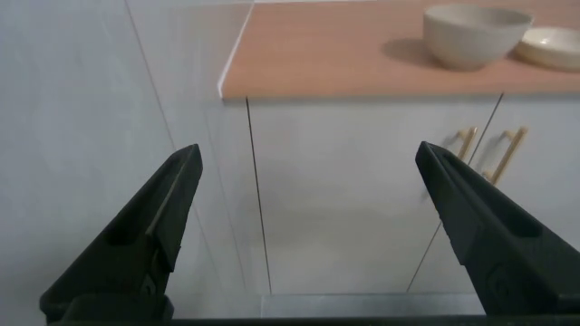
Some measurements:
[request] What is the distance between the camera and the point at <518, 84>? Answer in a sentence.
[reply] That's 39.5 centimetres.
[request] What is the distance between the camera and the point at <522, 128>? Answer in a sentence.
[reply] That's 43.6 centimetres.
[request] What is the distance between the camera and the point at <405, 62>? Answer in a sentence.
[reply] That's 46.1 centimetres.
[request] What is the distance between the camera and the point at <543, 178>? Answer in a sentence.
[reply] That's 50.7 centimetres.
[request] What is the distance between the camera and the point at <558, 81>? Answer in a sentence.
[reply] That's 39.9 centimetres.
